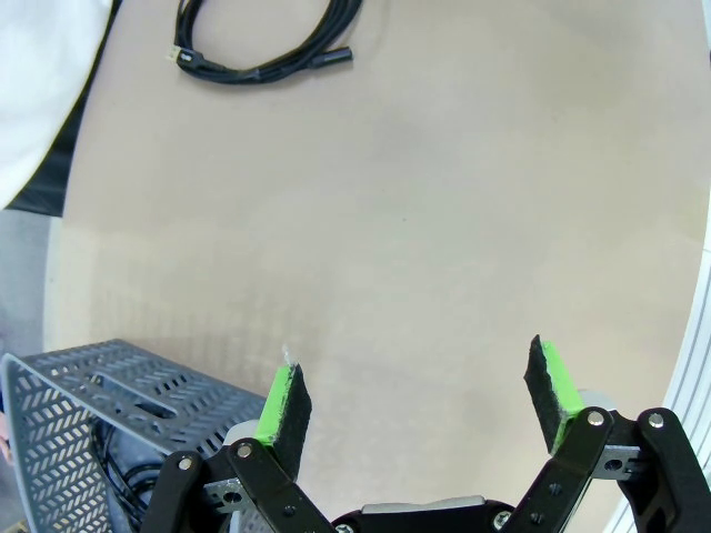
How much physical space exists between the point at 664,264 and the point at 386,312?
230 millimetres

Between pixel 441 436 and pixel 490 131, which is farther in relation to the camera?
pixel 441 436

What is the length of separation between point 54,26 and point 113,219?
8.63 inches

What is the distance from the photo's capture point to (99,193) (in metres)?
0.331

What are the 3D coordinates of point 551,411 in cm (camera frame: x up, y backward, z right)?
(-4.1, -10.4, 5.7)

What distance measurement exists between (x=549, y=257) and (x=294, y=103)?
0.737ft

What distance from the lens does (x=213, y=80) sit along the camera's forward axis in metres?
0.290

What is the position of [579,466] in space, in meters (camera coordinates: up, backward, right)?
(-0.041, -0.070, 0.047)

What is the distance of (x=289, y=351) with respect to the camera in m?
0.308

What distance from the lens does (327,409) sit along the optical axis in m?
0.306

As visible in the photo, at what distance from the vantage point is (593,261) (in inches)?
10.46

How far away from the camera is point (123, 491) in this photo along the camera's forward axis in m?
0.337

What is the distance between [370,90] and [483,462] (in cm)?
30.4

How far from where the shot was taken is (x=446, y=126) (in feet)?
0.908

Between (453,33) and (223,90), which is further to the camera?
(223,90)

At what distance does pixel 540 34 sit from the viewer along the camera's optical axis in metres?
0.258

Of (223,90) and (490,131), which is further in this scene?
(223,90)

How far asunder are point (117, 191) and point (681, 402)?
0.548 meters

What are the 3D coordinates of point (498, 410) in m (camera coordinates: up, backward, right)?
(-0.106, -0.285, 0.109)

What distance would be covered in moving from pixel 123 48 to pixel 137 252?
21.5cm

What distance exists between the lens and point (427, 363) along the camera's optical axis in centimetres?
29.1
